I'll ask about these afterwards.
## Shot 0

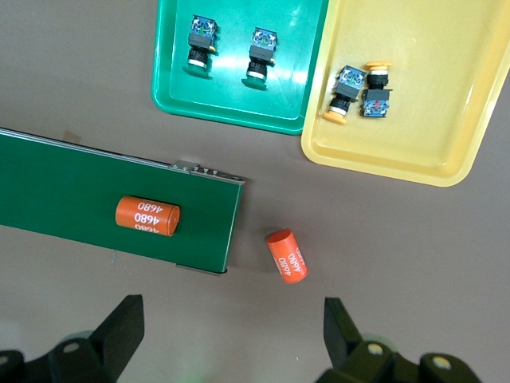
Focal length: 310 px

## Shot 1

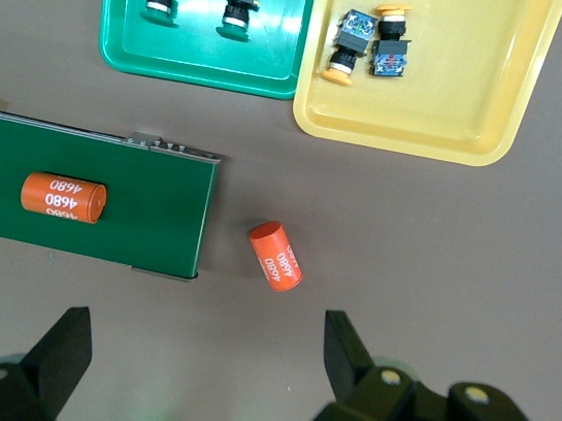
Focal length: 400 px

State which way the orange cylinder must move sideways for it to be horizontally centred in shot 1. right
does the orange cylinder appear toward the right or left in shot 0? left
